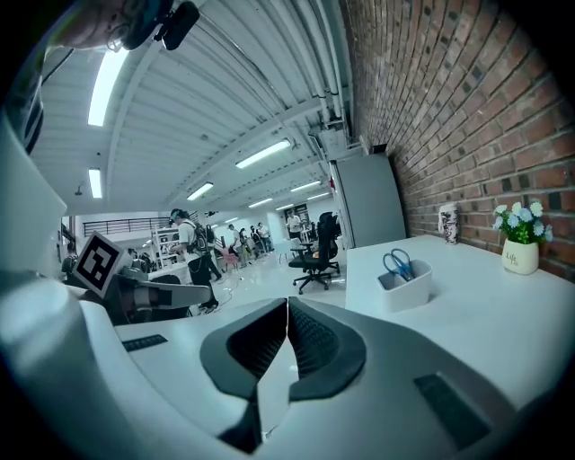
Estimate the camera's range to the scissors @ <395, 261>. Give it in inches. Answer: About 11.8 in.
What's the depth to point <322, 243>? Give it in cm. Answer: Around 202.8 cm.
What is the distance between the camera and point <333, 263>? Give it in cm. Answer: It's about 255.7 cm away.
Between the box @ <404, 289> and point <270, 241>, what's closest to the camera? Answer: Closer: the box @ <404, 289>
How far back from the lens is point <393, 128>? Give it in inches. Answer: About 29.8 in from the camera.
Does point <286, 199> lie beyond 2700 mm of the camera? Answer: yes
